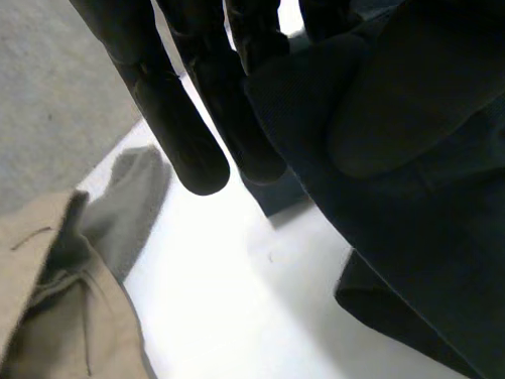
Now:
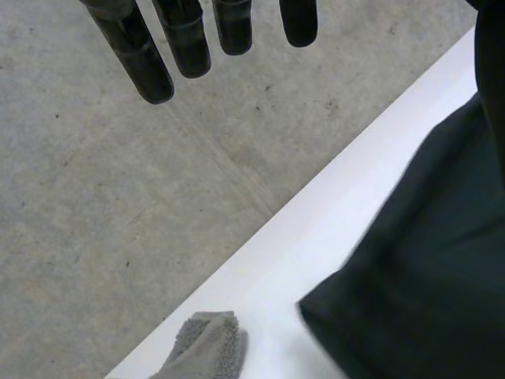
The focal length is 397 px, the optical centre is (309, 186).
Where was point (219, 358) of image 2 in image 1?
[150, 178]
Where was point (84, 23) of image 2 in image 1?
out of view
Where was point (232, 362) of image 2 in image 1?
[161, 181]
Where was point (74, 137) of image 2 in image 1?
out of view
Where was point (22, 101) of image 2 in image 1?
out of view
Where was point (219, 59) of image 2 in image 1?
out of view
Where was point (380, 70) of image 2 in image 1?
out of view
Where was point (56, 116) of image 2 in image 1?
out of view
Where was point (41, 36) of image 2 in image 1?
out of view
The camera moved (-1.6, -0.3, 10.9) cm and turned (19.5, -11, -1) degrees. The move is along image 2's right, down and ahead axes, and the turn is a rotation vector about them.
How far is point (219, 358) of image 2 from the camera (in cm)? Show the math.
Same point in image 1: (150, 178)
Lens distortion: small
With the camera's turn undone = (150, 178) rotated by (-19.5, 11, 1) degrees = (227, 312)
Disparity in y = 312 - 358 = -46 px
Pixels from centre = 312 - 186 = 126 px
Depth = (focal length × move down - pixels from centre × move ahead) / disparity = (397 × (-0.3) - 126 × 10.9) / (-46) = (-119.1 - 1373.4) / (-46) = -1492.5 / (-46) = 32.4 cm
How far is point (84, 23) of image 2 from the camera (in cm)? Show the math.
Same point in image 1: out of view, so can't triangulate
Depth ≈ 55.3 cm
